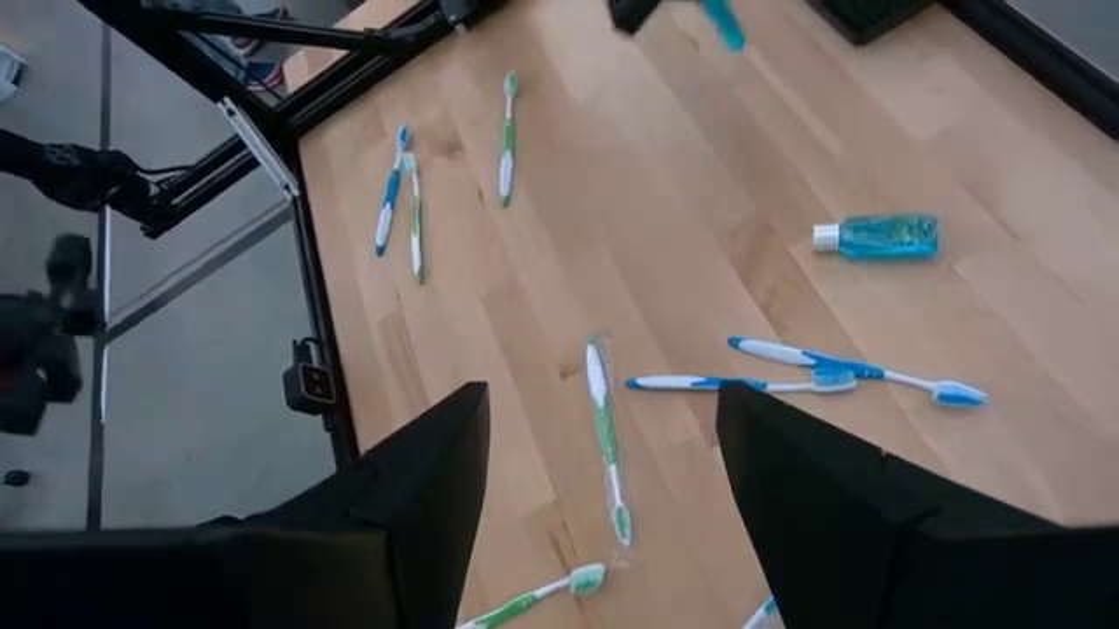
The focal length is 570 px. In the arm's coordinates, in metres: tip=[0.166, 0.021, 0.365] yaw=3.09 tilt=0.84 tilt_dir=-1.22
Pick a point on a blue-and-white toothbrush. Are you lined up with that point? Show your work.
Blue-and-white toothbrush: at (833, 381)
Where the gripper would land if lowered vertically: (769, 513)
Error right in the image ~ 0.061 m
Error up in the image ~ 0.096 m
Image right, in the arm's axes = (cos(yaw), sin(yaw)) = (cos(3.09), sin(3.09)) = (-0.999, 0.052)
Image up, in the arm's axes = (-sin(yaw), cos(yaw)) = (-0.052, -0.999)
Move = error right * image right + error up * image up = 0.061 * (-0.999, 0.052) + 0.096 * (-0.052, -0.999) = (-0.066, -0.093) m
Target = tip + move = (0.166, 0.021) + (-0.066, -0.093) = (0.100, -0.072) m
Length of the move = sqrt((-0.066)**2 + (-0.093)**2) = 0.114 m
Lined up (within 0.02 m)? 0.114 >= 0.02, so no
